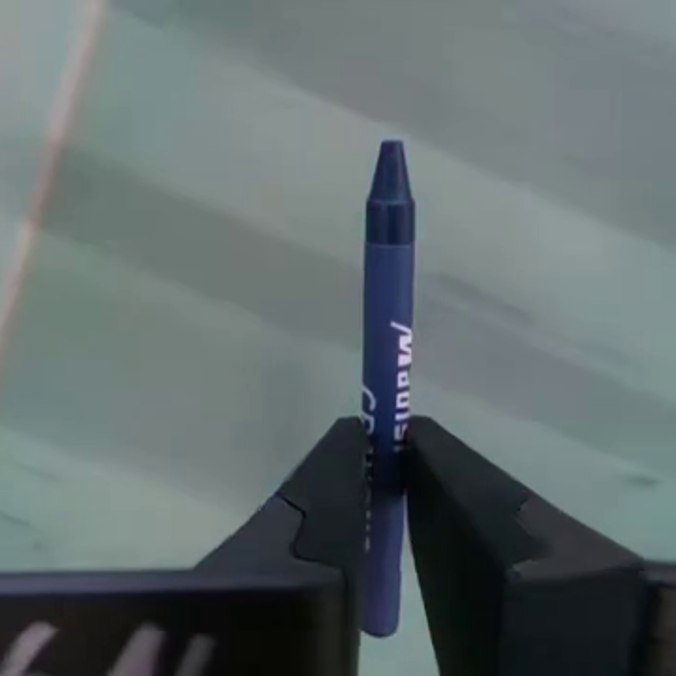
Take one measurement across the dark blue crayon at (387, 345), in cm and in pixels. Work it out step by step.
Actual size ≈ 8.2 cm
Endpoints: (380, 637), (392, 140)
Apparent size = √((392 − 380)² + (637 − 140)²) = 497 px
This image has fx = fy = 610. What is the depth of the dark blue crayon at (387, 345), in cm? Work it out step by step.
Depth = focal length × actual size ÷ apparent size = 610 × 8.2 ÷ 497 = 10.1 cm
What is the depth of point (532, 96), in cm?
11.6
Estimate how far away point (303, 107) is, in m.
0.115
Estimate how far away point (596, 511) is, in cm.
13.9
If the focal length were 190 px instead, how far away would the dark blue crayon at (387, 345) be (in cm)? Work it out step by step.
Depth = focal length × actual size ÷ apparent size = 190 × 8.2 ÷ 497 = 3.1 cm
